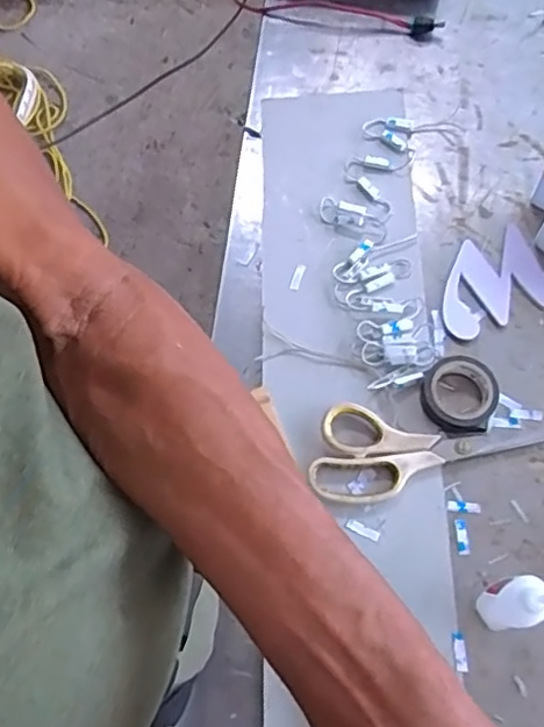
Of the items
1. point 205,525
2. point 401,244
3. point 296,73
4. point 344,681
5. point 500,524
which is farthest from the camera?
point 296,73

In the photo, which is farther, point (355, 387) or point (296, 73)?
point (296, 73)

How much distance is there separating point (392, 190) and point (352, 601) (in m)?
0.436

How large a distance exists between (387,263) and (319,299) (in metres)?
0.067

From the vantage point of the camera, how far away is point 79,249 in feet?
0.987

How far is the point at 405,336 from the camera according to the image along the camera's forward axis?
0.554m

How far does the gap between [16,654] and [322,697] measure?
122 millimetres

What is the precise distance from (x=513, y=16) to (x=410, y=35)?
0.109 m

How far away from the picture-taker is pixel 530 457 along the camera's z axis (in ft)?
1.716

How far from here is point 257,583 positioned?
0.920 feet

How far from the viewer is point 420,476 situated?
20.35 inches

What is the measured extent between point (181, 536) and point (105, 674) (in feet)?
0.220

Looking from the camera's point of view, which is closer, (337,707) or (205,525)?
(337,707)

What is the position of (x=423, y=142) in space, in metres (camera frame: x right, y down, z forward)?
(0.144, -0.210, 0.639)

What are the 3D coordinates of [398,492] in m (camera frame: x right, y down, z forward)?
(0.095, 0.097, 0.511)

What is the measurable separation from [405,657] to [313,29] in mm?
643

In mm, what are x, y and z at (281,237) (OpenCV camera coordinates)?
(9, -116, 619)

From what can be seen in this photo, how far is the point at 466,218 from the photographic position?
61.1 cm

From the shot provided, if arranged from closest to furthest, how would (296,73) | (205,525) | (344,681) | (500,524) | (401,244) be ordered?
(344,681) → (205,525) → (500,524) → (401,244) → (296,73)

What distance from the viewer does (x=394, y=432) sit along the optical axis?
1.715ft

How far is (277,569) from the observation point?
0.280 meters

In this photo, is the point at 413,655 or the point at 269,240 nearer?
the point at 413,655

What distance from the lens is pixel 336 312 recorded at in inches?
22.82
